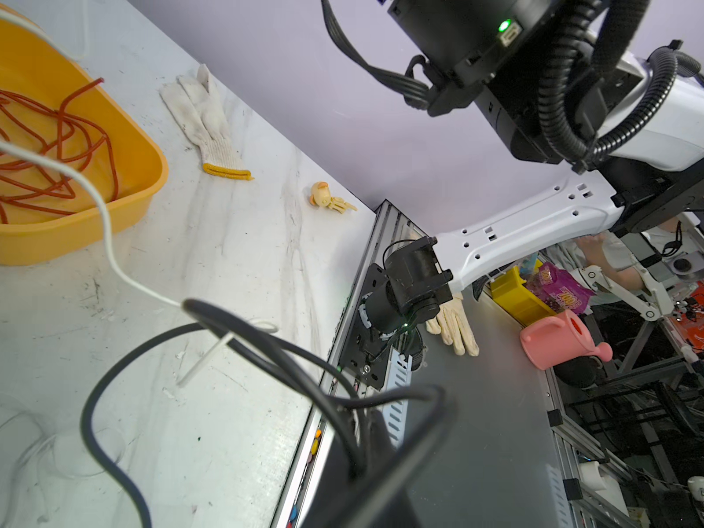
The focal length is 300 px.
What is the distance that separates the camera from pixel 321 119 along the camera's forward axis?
0.618 m

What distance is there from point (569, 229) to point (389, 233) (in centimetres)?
34.8

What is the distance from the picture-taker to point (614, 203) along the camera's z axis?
29.7 centimetres

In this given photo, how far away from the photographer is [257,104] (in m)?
0.634

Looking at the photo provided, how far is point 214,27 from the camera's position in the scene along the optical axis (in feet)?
1.866

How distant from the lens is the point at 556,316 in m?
0.675

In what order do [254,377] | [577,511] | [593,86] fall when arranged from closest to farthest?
[593,86], [254,377], [577,511]

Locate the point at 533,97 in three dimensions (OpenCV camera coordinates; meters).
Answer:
(0.087, -0.074, 0.138)

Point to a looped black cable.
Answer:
[262,342]

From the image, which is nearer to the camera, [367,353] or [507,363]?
[367,353]

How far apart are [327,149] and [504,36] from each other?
57.0cm

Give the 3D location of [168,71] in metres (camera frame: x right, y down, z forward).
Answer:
(-0.293, -0.288, 0.482)

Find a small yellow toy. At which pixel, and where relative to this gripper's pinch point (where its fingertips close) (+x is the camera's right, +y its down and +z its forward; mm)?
[329,201], offset (-41, -150, 419)

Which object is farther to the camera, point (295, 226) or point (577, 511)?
point (577, 511)

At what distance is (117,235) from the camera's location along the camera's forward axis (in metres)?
0.312

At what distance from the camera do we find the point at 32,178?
0.947ft

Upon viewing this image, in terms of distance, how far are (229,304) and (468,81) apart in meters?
0.309

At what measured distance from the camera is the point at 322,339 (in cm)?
39.0

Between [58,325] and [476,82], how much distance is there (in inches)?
13.44
